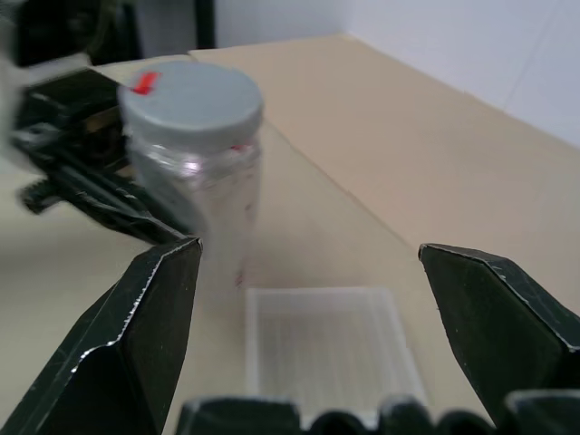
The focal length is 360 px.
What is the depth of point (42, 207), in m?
0.169
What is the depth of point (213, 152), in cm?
13.7
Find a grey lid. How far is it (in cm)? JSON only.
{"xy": [202, 108], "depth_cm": 13.7}
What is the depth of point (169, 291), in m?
0.076
